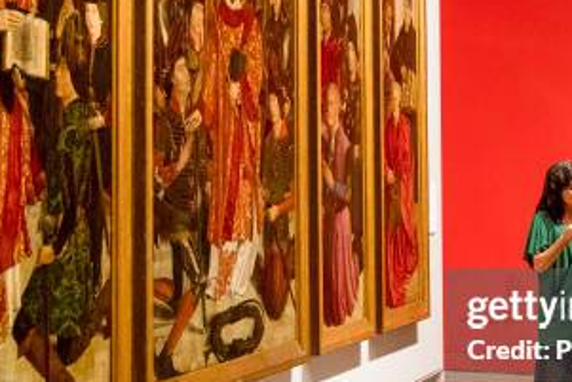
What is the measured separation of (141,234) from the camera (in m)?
4.83

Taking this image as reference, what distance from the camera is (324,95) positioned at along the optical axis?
6.68 meters

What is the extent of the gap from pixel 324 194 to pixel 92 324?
2.40 meters

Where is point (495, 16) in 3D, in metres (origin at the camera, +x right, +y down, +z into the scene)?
(1.81, -1.52, 10.68)

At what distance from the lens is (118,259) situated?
4636 millimetres

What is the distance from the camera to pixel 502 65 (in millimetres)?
10659

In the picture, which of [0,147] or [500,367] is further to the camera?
[500,367]

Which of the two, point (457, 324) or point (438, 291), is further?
point (457, 324)

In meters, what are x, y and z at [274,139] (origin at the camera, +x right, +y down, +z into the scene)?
(-0.05, -0.25, 6.04)

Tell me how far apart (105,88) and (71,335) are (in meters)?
0.91

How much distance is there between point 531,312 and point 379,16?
4420mm

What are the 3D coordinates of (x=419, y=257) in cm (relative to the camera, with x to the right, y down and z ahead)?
(87, 43, 805)

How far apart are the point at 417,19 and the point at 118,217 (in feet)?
13.2

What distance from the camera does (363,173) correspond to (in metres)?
7.27

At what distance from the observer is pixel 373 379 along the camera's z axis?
743 cm

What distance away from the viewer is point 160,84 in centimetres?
502

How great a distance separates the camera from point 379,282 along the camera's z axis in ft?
24.0

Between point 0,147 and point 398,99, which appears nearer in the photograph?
point 0,147

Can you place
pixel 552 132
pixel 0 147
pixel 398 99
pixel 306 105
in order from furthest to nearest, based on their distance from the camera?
pixel 552 132 → pixel 398 99 → pixel 306 105 → pixel 0 147

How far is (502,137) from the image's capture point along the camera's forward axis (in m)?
10.7

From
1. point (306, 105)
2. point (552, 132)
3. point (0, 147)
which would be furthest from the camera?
point (552, 132)

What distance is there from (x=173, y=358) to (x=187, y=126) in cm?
96

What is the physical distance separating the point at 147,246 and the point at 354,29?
2739 millimetres
